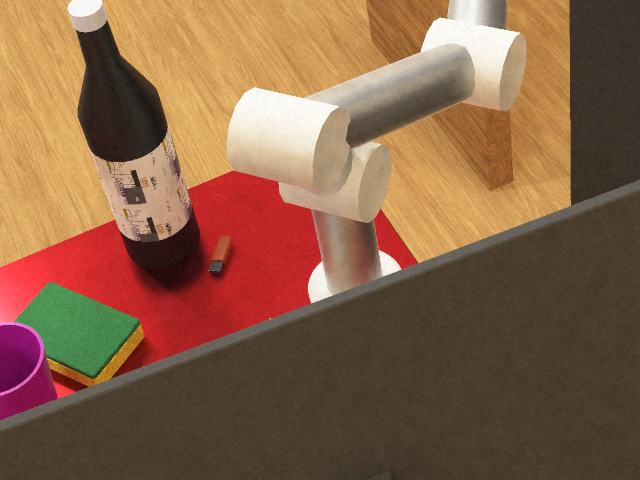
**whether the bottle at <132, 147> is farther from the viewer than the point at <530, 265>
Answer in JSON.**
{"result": true}

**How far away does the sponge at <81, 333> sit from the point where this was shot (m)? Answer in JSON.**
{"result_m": 1.30}

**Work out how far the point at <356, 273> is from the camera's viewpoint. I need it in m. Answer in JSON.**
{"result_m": 1.24}

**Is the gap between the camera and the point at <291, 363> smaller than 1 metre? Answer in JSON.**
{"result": true}

